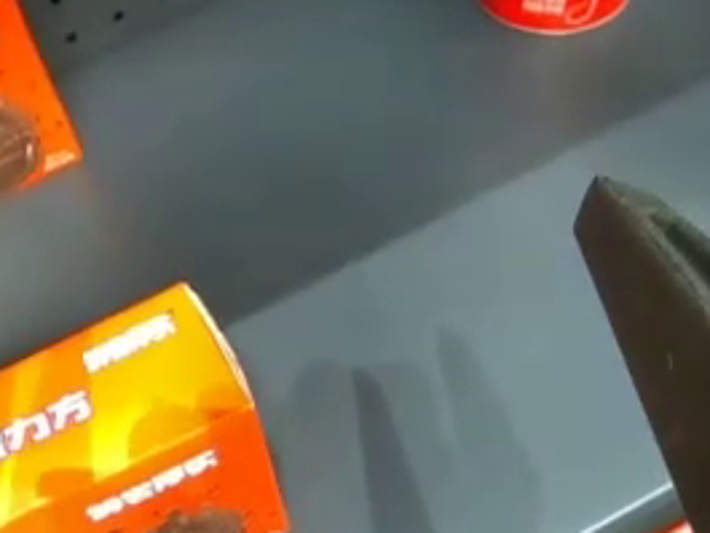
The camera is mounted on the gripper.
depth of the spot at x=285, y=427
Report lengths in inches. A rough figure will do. 12 in
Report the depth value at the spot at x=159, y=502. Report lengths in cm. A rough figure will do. 22 cm
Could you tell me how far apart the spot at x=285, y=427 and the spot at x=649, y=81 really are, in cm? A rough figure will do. 21 cm
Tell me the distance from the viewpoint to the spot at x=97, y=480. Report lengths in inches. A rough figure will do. 8 in
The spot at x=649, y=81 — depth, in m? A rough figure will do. 0.39 m
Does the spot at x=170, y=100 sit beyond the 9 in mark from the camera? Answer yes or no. Yes
